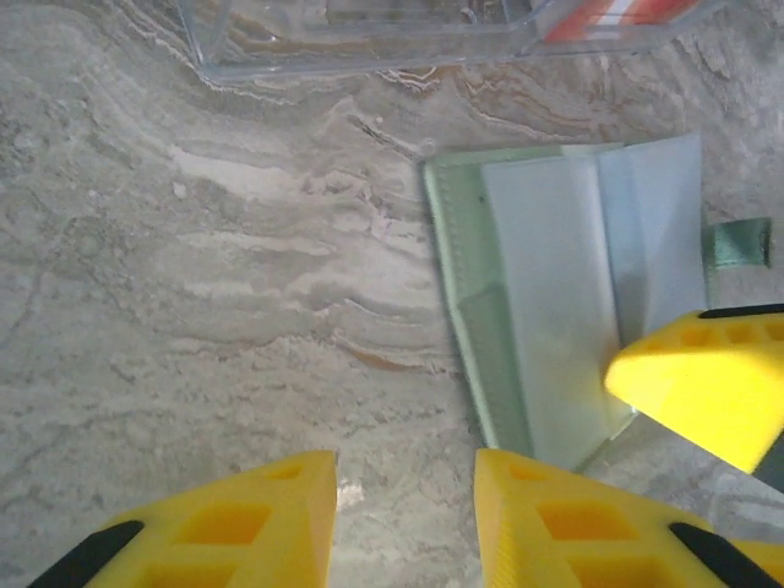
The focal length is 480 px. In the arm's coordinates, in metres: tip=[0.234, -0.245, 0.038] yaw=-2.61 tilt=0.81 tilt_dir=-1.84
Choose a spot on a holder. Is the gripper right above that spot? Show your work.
Holder: at (553, 308)
Going straight down, the gripper lands at: (341, 450)
Offset right in the image ≈ 0.078 m
Offset up in the image ≈ 0.036 m
Image right, in the arm's axes = (cos(yaw), sin(yaw)) = (cos(-2.61), sin(-2.61)) = (-0.862, -0.507)
Image up, in the arm's axes = (-sin(yaw), cos(yaw)) = (0.507, -0.862)
Move = offset right × image right + offset up × image up = 0.078 × (-0.862, -0.507) + 0.036 × (0.507, -0.862) = (-0.049, -0.071) m
Target = tip + move = (0.234, -0.245) + (-0.049, -0.071) = (0.185, -0.316) m
Length of the move = √((-0.049)² + (-0.071)²) = 0.086 m
Lined up (within 0.02 m)? 0.086 ≥ 0.02, so no
